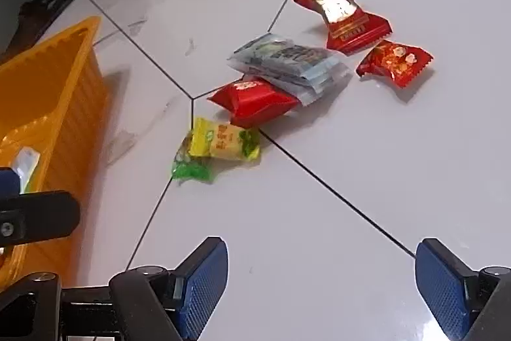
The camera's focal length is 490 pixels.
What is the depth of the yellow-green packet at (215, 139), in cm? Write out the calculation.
Physical span ≈ 4.7 cm
Edges: (191, 136), (259, 147)
Apparent span = √((259 − 191)² + (147 − 136)²) = 69 px
Distance = focal length × physical span ÷ apparent span = 490 × 4.7 ÷ 69 = 33.4 cm
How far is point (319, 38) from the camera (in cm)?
38.5
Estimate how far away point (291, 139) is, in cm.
32.6
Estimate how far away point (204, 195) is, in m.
0.321
